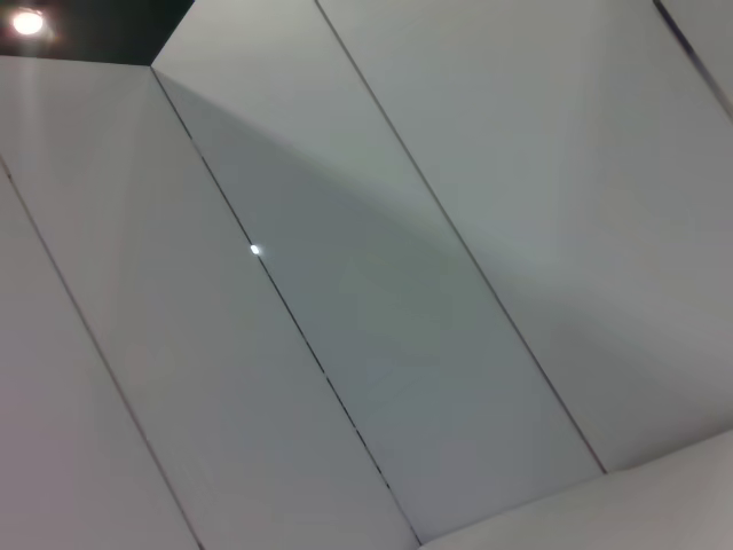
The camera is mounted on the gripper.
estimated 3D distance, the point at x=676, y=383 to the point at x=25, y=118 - 39.3 in
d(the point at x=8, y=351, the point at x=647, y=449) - 32.5 in
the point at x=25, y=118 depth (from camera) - 41.6 in
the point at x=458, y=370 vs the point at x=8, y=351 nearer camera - The point at x=8, y=351
